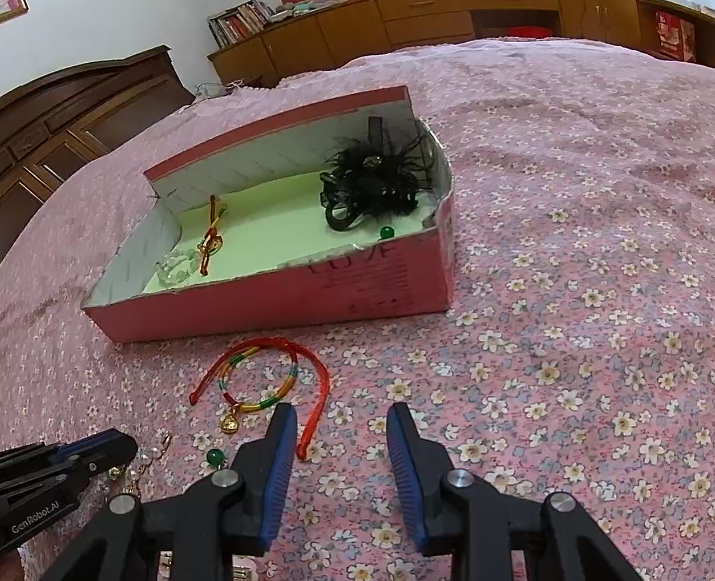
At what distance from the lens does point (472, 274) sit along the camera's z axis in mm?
190

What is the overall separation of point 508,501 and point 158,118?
1.757m

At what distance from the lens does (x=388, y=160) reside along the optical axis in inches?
9.63

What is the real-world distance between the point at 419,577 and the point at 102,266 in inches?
18.88

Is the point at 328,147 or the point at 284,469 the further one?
the point at 328,147

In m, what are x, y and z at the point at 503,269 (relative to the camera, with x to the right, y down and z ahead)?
(0.080, -0.013, 0.182)

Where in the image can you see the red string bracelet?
(262,379)

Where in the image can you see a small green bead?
(386, 232)

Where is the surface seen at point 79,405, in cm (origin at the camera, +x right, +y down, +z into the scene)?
(-23.5, 9.1, 21.6)

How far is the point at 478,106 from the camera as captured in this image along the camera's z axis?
330 millimetres

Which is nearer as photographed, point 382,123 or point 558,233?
point 558,233

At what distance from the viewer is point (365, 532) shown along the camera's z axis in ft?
0.365

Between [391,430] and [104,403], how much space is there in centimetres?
23.8

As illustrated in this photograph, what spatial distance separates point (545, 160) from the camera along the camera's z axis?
236 mm

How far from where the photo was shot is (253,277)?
17.0cm

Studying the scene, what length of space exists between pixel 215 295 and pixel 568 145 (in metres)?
0.310

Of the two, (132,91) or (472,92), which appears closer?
(472,92)

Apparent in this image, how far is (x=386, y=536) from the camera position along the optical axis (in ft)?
0.355

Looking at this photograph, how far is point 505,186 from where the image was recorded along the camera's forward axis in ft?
0.775
